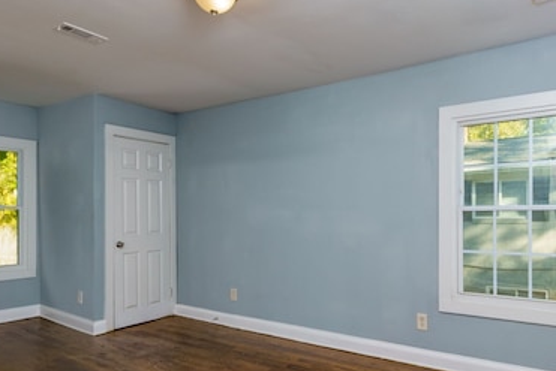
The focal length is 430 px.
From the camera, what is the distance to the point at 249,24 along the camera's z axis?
9.52ft

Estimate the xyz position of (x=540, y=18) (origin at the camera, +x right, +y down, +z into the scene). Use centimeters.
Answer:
(166, -105, 273)

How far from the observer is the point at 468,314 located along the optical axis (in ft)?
10.4

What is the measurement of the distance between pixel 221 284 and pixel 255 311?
0.57 metres

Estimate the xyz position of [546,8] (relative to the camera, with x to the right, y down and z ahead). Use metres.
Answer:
(1.61, -1.06, 2.60)

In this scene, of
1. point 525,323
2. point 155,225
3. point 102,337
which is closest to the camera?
point 525,323

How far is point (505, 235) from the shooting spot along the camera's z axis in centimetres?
311

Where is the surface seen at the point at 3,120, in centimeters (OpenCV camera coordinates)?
(-304, -71, 493)

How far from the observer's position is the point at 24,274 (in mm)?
5010

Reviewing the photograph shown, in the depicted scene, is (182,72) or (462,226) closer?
(462,226)

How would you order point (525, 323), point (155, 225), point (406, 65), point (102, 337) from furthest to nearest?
point (155, 225) → point (102, 337) → point (406, 65) → point (525, 323)

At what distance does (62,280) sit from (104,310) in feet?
2.46

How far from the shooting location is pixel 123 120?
4.80 m

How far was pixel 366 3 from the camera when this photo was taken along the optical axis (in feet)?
8.54

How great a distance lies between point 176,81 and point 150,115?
1.11 metres

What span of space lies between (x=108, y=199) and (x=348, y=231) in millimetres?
2559

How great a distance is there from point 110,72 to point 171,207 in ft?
6.15

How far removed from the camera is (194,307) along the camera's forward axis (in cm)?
501

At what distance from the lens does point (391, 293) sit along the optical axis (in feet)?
11.7

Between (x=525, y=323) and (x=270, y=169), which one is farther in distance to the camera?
(x=270, y=169)

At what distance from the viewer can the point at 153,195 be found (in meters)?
5.10

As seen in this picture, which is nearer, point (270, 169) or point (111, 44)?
point (111, 44)

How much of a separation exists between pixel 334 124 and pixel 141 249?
8.56ft
